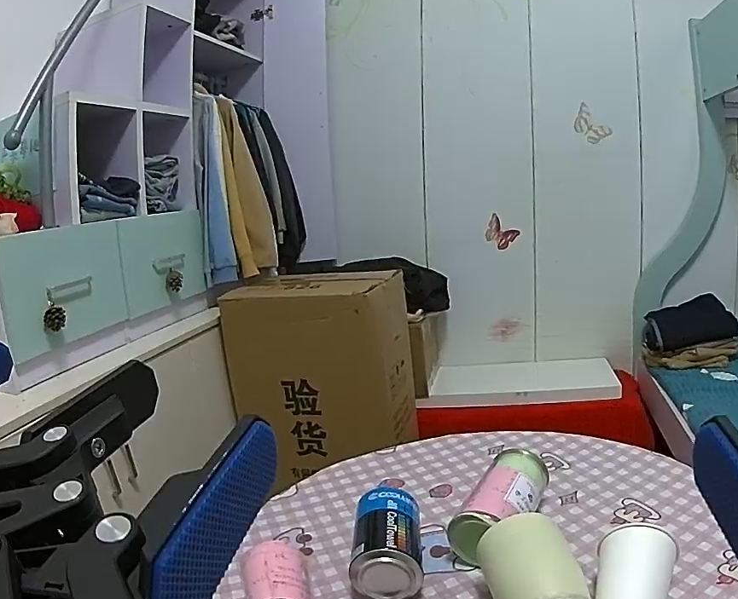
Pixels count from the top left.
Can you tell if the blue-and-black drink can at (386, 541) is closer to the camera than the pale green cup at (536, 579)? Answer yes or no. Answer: No.
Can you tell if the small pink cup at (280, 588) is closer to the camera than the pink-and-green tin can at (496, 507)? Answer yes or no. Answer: Yes.
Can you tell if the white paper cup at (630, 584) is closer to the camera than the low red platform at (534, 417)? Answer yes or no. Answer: Yes.
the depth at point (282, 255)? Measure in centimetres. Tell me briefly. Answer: Looking through the camera, point (282, 255) is about 181.2 cm away.
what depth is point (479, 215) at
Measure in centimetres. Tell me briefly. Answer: Point (479, 215) appears at a camera distance of 184.2 cm.
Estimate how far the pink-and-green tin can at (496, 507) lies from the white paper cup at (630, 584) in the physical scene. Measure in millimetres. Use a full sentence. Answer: Going straight from the white paper cup at (630, 584) to the pink-and-green tin can at (496, 507) covers 152 mm.
